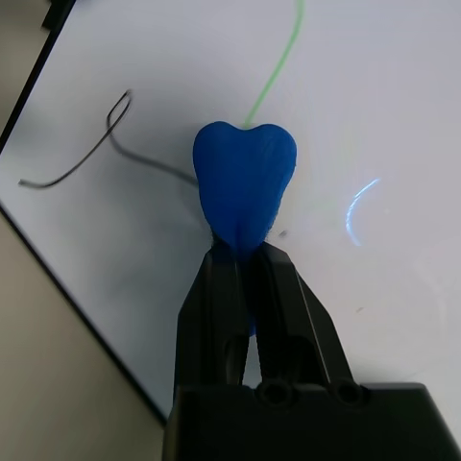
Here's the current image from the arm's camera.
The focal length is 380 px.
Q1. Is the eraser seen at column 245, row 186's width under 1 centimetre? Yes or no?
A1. No.

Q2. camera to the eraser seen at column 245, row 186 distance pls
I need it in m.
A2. 0.118 metres.

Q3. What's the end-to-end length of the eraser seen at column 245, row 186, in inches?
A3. 1.6 inches.

